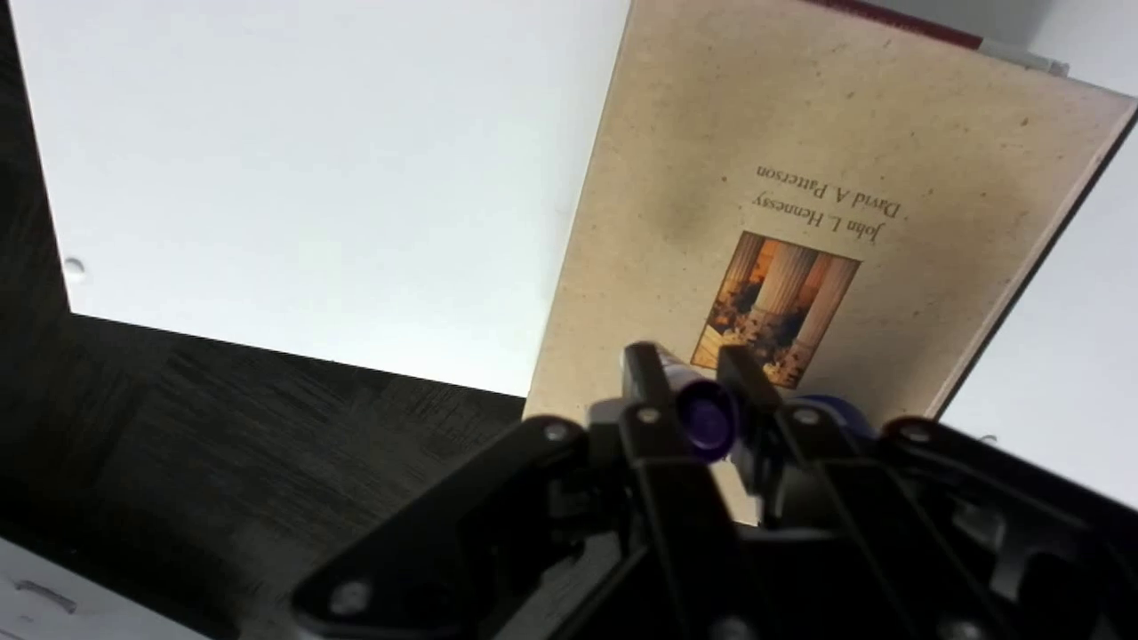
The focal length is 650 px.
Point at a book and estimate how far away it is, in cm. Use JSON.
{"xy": [843, 167], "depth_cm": 25.7}
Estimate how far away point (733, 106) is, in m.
0.248
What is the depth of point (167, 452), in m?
1.300
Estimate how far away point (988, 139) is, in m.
0.248
